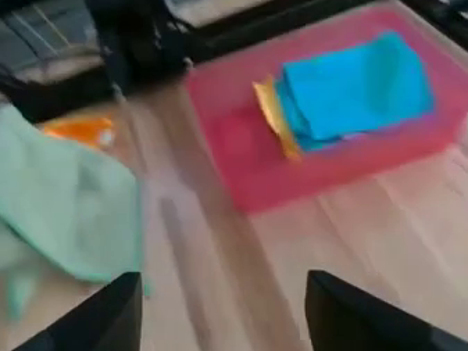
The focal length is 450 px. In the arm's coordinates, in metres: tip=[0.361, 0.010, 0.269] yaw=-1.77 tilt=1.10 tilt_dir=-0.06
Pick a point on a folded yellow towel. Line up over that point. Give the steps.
Folded yellow towel: at (268, 107)
Going straight down, the gripper lands: below the image
Gap right in the image ≈ 0.022 m
Gap up in the image ≈ 0.380 m
Image right, in the arm's axes = (cos(yaw), sin(yaw)) = (cos(-1.77), sin(-1.77)) = (-0.198, -0.980)
Image up, in the arm's axes = (-sin(yaw), cos(yaw)) = (0.980, -0.198)
Move = gap right × image right + gap up × image up = 0.022 × (-0.198, -0.980) + 0.380 × (0.980, -0.198) = (0.368, -0.097) m
New position = tip + move = (0.361, 0.010) + (0.368, -0.097) = (0.729, -0.087) m
Distance to move = √(0.368² + (-0.097)²) = 0.381 m
Lined up already (within 0.02 m)? 0.381 ≥ 0.02, so no
